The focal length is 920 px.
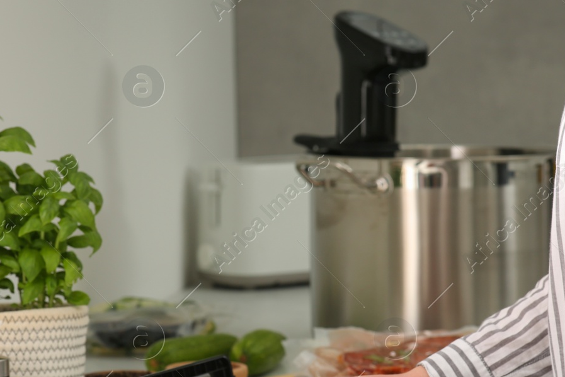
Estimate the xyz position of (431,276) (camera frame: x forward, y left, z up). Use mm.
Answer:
(1263, -204, -121)

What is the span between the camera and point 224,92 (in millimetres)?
2725

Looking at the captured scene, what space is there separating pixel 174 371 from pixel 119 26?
1.01 meters

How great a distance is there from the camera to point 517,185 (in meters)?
1.26

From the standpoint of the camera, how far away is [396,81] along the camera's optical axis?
1.58 meters

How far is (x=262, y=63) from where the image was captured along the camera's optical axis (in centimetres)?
286

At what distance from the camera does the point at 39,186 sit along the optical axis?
98 centimetres

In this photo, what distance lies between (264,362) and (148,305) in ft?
0.77

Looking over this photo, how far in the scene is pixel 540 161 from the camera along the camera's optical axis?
129 cm

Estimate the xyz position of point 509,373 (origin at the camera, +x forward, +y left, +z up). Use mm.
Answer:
(770, -190, -155)

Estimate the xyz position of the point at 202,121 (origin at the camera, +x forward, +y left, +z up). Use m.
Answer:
(2.43, 0.21, 0.18)

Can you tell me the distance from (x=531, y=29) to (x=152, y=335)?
76.3 inches

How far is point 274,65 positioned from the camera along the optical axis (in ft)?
9.37

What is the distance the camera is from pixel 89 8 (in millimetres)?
1565

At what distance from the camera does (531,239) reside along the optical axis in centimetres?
128

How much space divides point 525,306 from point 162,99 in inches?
53.5

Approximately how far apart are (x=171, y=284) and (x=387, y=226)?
2.72ft

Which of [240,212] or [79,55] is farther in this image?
[240,212]

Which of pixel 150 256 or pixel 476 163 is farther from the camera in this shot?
pixel 150 256

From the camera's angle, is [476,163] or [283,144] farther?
[283,144]

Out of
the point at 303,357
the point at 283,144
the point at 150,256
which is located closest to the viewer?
the point at 303,357

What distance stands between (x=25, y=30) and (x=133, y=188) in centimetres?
54

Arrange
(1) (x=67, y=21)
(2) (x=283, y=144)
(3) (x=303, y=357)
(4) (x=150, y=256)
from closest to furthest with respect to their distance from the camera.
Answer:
(3) (x=303, y=357) < (1) (x=67, y=21) < (4) (x=150, y=256) < (2) (x=283, y=144)
